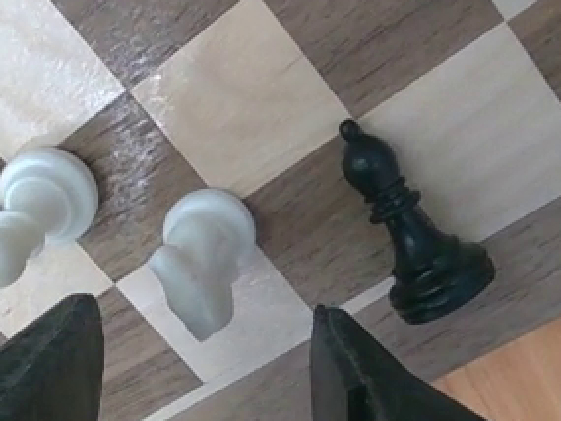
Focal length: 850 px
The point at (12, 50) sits 0.156 m from the camera.
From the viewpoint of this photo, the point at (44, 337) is 0.121 m away.
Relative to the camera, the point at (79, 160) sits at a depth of 0.163 m.
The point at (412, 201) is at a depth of 0.149 m.
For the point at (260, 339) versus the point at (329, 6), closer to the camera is the point at (329, 6).
